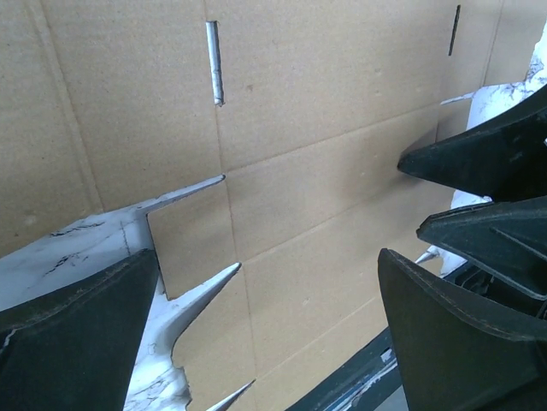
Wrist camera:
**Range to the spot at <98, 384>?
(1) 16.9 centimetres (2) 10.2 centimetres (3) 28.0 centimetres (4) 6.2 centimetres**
(2)

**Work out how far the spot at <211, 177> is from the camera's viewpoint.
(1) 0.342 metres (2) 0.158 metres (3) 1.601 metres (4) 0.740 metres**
(2)

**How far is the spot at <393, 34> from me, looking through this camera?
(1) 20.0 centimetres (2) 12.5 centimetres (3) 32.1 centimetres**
(1)

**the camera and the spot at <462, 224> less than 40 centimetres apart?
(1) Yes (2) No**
(1)

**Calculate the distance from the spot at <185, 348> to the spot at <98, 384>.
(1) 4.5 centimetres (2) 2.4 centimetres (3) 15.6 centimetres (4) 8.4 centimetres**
(4)

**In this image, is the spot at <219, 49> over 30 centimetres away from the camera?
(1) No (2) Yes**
(1)

